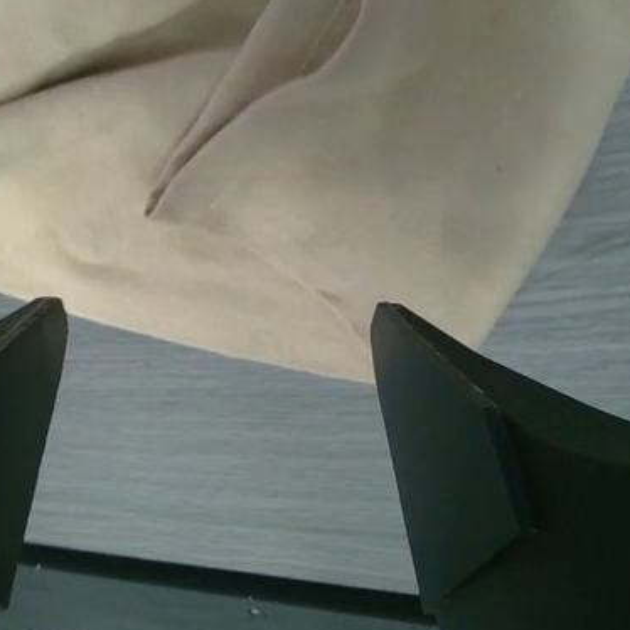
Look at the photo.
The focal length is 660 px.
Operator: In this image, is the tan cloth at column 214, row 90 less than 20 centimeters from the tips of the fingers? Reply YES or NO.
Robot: YES
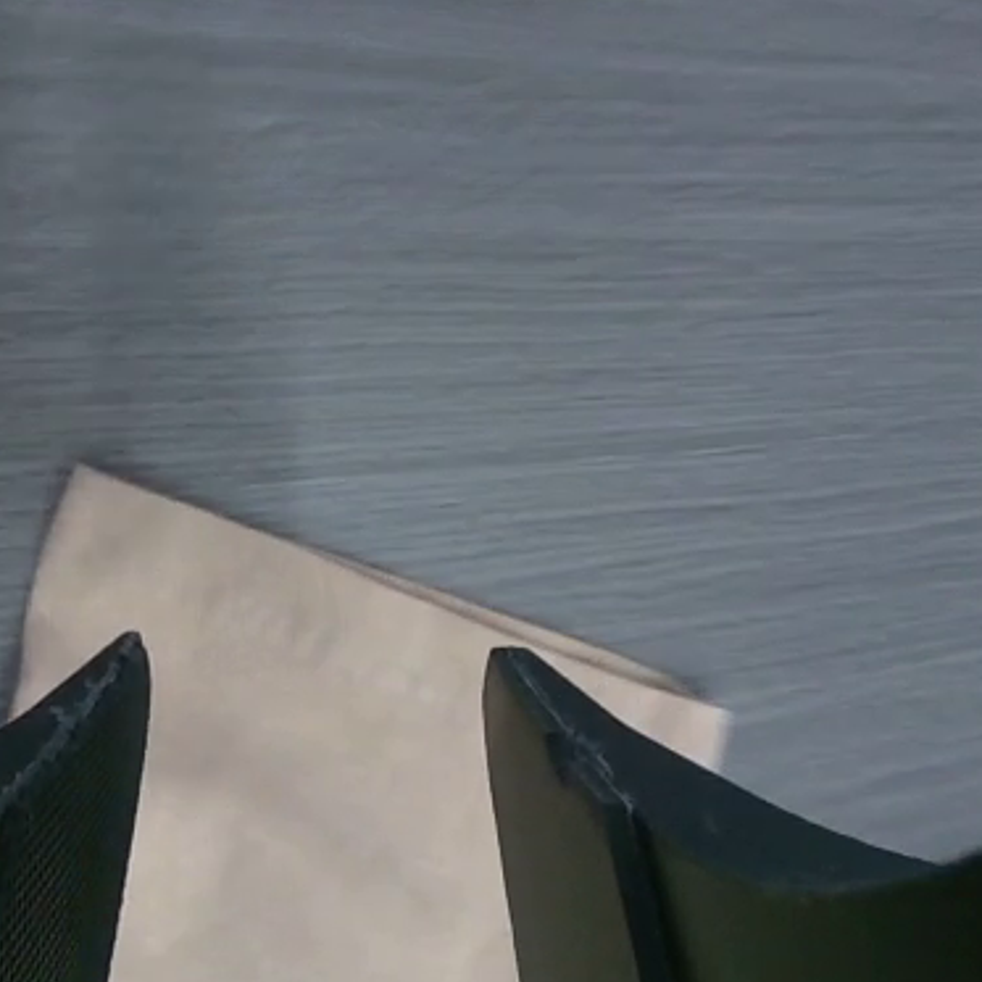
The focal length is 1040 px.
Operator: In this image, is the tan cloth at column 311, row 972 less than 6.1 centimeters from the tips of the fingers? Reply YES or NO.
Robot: NO
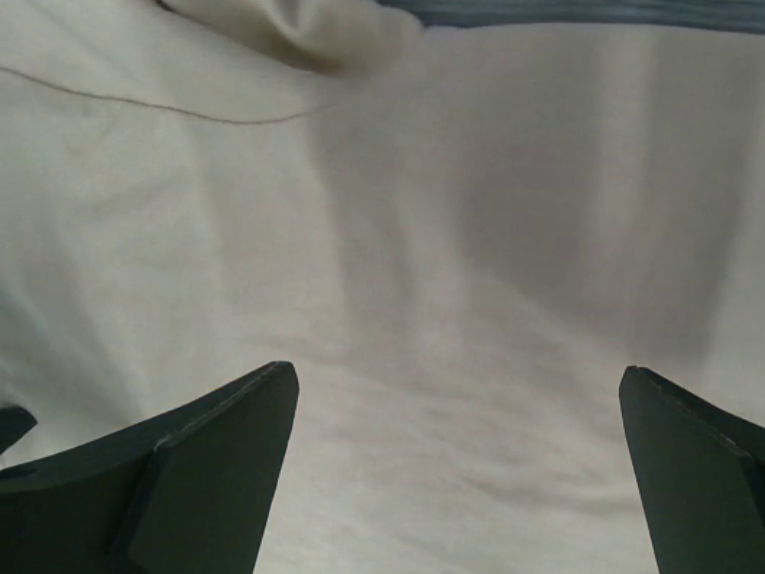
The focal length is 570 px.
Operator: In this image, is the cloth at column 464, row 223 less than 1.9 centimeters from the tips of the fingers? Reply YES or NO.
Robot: NO
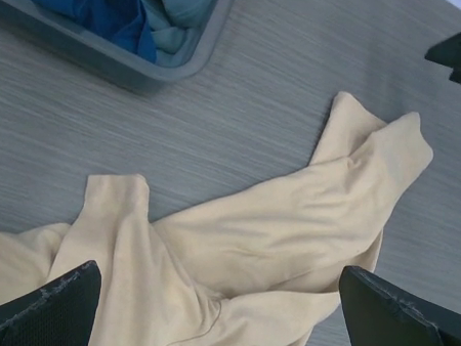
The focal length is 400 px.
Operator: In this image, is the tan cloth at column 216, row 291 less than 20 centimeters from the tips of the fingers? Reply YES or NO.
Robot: NO
